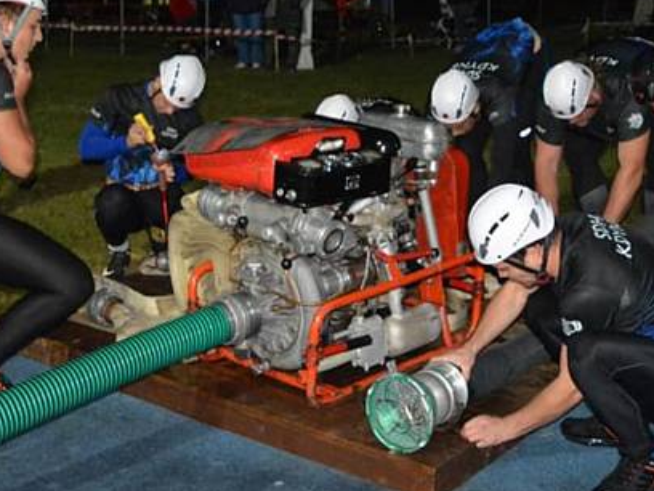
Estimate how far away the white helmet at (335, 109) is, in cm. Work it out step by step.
Edge pixels: (316, 106), (361, 115)
Real span ≈ 21.0 cm
Apparent span = √((361 - 316)² + (115 - 106)²) = 46 px
Focal length ≈ 1120 px
Depth = focal length × real span / apparent span = 1120 × 21.0 / 46 = 511.3 cm
